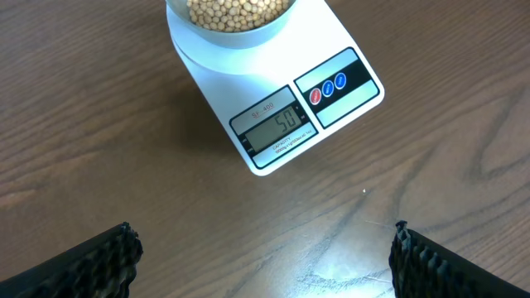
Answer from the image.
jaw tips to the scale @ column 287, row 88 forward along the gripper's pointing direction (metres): 0.185
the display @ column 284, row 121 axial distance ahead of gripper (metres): 0.170
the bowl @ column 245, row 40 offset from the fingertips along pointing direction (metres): 0.166
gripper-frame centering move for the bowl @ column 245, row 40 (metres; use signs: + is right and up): -0.017, 0.056
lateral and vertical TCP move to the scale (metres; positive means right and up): 0.020, 0.012
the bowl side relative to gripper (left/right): left
